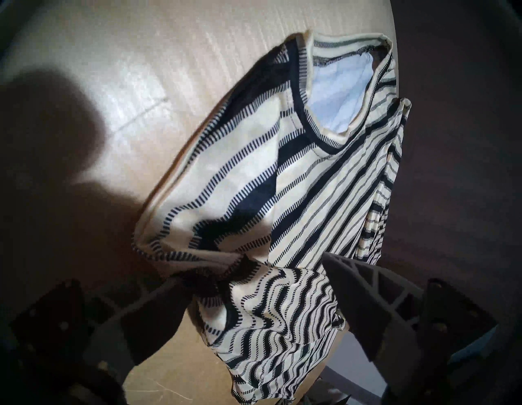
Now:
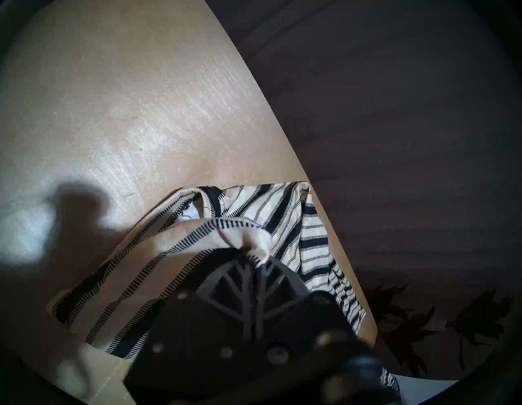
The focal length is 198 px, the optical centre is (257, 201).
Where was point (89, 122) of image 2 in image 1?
out of view
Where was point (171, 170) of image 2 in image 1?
[366, 23]
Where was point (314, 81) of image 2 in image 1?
hidden
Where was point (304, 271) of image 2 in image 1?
[386, 173]
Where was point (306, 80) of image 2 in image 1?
hidden
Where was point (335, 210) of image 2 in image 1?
hidden
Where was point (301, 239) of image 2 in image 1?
[393, 145]
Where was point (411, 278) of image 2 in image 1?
[398, 268]
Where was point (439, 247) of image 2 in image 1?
[436, 243]
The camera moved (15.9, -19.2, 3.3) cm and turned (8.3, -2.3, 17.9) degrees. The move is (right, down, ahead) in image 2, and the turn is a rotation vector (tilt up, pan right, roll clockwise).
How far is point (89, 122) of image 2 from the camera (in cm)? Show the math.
In image 1: out of view, so can't triangulate
Estimated depth ≈ 14.1 cm
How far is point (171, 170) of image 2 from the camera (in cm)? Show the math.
In image 1: (366, 23)
Lens distortion: too large to triangulate
Estimated depth ≈ 19.2 cm
